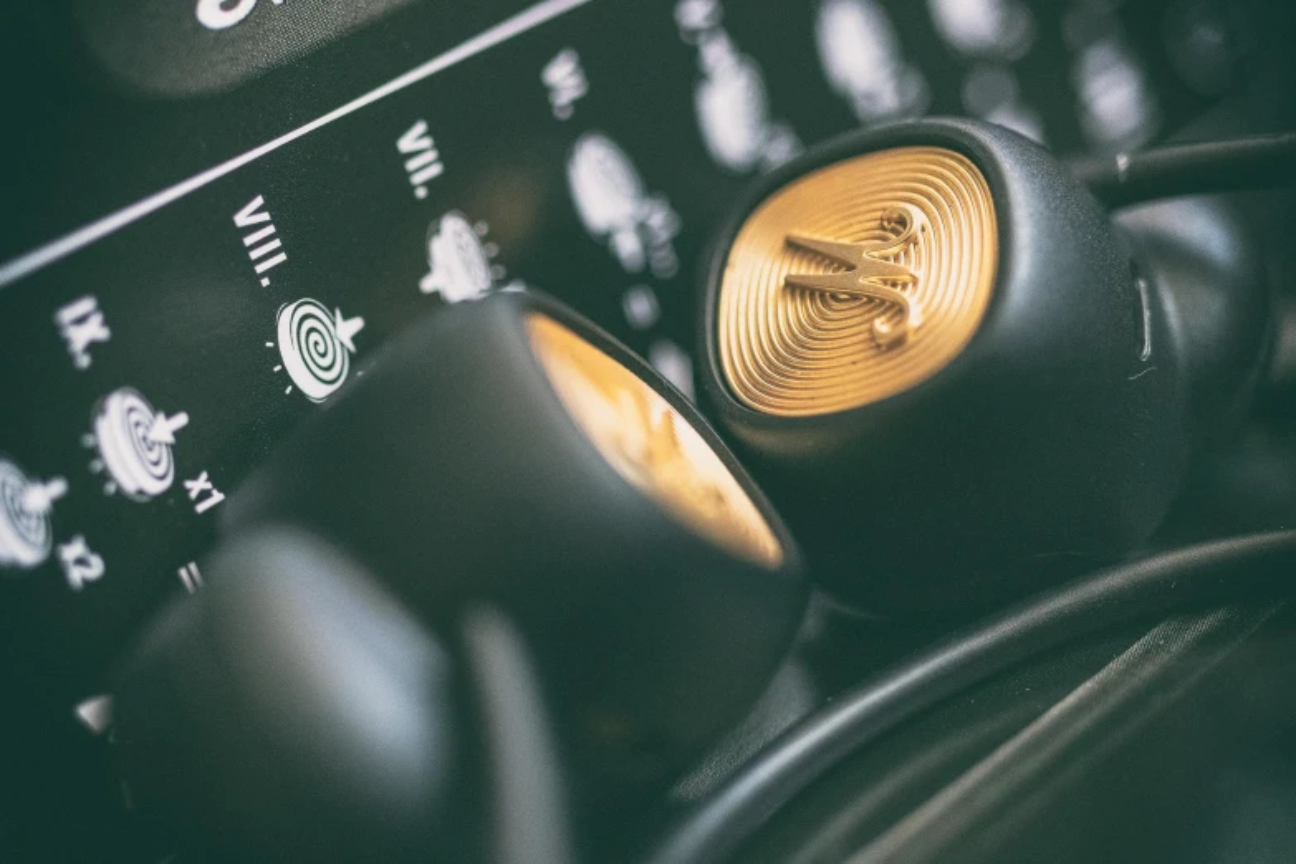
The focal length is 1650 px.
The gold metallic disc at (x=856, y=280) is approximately 0.8 cm in width.
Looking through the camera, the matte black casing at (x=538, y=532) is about 4.8 cm away.
